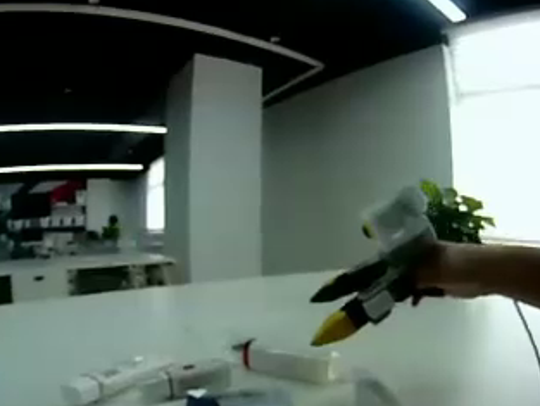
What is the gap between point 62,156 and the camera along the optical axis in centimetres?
498.5

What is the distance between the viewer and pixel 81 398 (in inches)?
12.70

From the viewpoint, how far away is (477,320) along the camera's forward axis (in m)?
0.692

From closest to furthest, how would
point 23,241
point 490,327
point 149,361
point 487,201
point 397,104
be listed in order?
point 149,361 < point 490,327 < point 487,201 < point 397,104 < point 23,241

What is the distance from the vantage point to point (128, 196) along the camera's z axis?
5092mm

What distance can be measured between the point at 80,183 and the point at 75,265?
2.961 meters

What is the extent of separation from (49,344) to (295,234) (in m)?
3.418

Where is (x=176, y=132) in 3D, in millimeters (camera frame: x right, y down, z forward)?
(-842, -668, 3252)

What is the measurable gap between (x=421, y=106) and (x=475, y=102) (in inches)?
18.12

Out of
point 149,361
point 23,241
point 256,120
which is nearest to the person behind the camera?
point 149,361

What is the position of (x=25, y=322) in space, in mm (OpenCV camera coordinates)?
(-595, 250, 705)

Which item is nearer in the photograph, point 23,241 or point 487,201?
point 487,201

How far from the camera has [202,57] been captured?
3092 mm

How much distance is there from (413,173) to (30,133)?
16.110ft

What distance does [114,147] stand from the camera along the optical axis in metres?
5.202

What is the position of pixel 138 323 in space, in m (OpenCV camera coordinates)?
(-0.280, 0.244, 0.708)

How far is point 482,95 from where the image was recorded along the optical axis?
2364 millimetres

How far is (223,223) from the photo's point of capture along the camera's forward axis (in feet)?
10.195

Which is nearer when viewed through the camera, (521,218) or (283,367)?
(283,367)

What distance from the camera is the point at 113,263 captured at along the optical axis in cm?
249.5

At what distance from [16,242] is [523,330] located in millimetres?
5455

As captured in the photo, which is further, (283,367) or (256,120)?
(256,120)

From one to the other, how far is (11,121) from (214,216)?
3.259 metres
